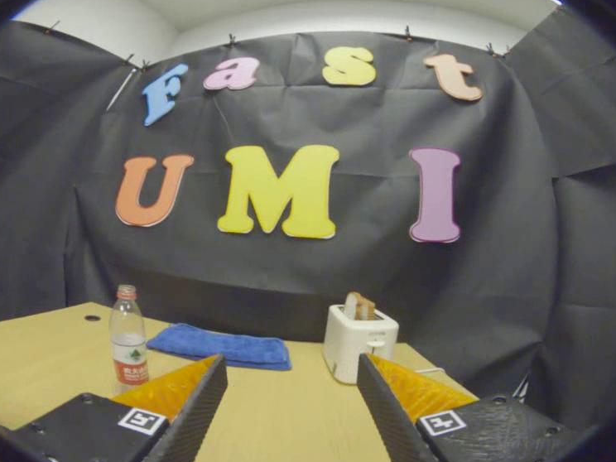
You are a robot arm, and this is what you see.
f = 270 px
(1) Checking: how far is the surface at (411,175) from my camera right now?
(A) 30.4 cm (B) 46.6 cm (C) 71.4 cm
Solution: C
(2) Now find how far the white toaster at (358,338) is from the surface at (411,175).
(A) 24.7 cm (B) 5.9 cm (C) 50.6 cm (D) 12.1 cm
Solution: C
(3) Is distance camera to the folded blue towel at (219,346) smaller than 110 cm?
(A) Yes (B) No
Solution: A
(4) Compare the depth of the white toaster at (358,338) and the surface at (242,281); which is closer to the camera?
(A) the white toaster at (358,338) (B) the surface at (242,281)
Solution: A
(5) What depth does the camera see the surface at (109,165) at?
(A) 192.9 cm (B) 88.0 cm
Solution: B
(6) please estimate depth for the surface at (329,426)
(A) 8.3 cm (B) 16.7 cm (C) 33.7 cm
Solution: C
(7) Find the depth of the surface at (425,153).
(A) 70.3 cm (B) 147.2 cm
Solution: A
